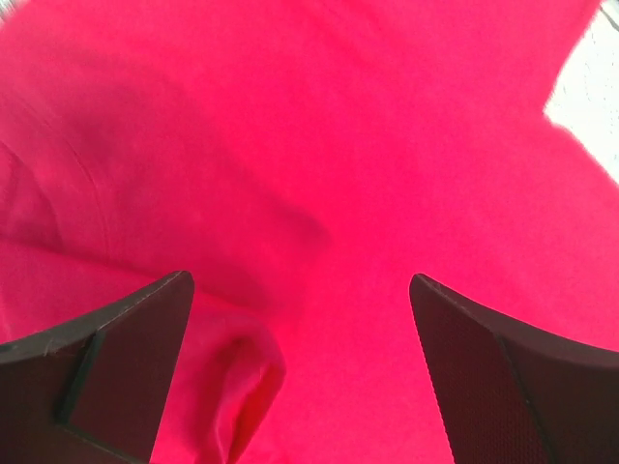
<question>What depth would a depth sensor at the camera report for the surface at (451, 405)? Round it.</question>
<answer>The estimated depth of the surface at (451, 405) from the camera is 0.11 metres.</answer>
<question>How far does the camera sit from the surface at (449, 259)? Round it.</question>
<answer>Relative to the camera, the surface at (449, 259) sits at a depth of 0.22 metres.</answer>
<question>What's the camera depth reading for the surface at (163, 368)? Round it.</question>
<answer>The range from the camera to the surface at (163, 368) is 0.12 metres.</answer>
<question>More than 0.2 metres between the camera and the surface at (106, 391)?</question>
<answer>No.</answer>
